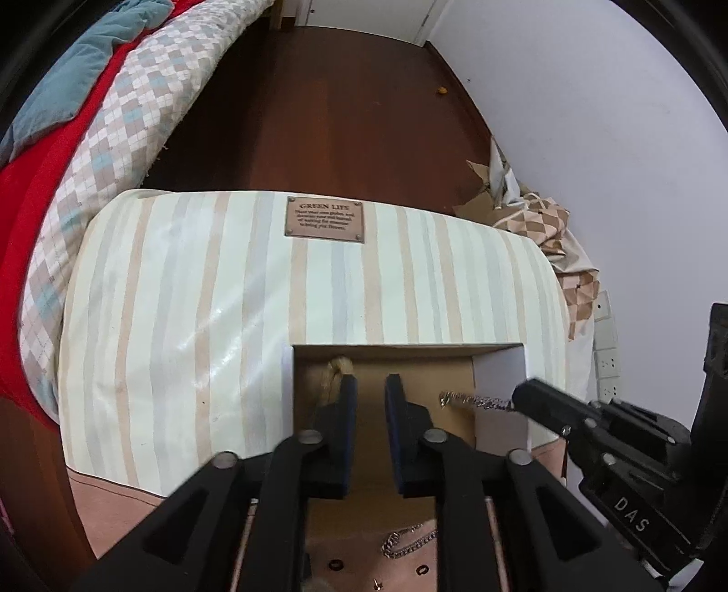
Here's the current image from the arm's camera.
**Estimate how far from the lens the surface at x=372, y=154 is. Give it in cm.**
88.2 centimetres

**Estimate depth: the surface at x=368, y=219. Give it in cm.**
26.4 centimetres

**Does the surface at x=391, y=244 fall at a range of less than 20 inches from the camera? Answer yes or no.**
Yes

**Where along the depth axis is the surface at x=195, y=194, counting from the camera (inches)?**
8.7 inches

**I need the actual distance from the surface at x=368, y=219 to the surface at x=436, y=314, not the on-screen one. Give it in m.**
0.113 metres

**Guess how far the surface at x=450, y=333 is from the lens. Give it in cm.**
26.0 centimetres

